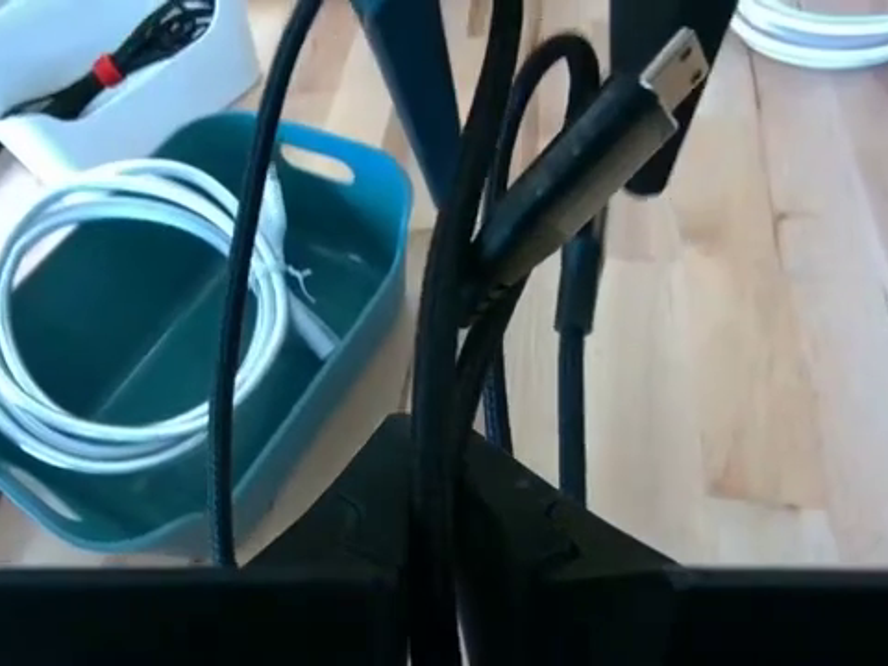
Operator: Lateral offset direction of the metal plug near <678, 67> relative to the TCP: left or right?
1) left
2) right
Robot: 2) right
